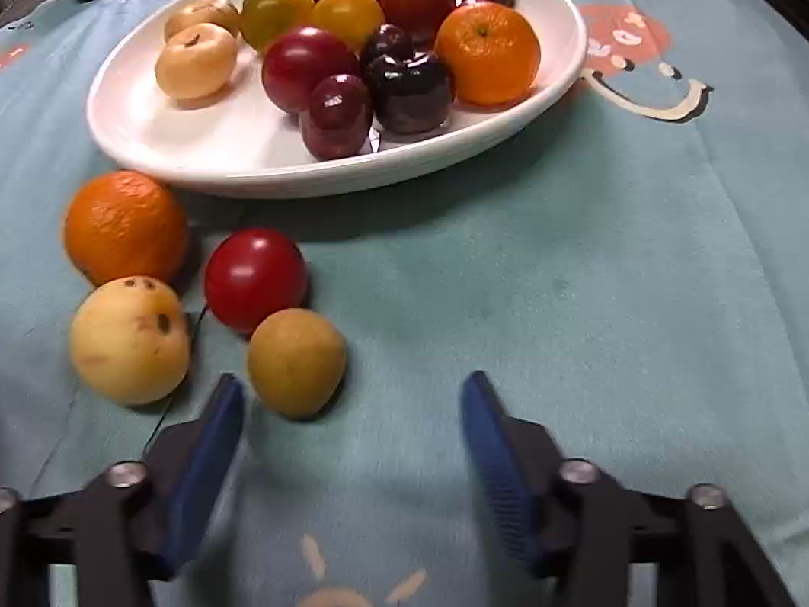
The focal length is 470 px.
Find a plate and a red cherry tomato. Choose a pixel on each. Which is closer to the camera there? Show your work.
Plate: pixel (239, 149), depth ≈ 19.5 cm
Red cherry tomato: pixel (256, 269), depth ≈ 13.1 cm
Depths: 13.1 < 19.5
Closer: red cherry tomato
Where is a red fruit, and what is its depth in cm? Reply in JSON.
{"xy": [303, 56], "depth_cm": 17.1}
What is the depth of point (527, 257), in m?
0.147
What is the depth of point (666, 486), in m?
0.094
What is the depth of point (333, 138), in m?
0.159
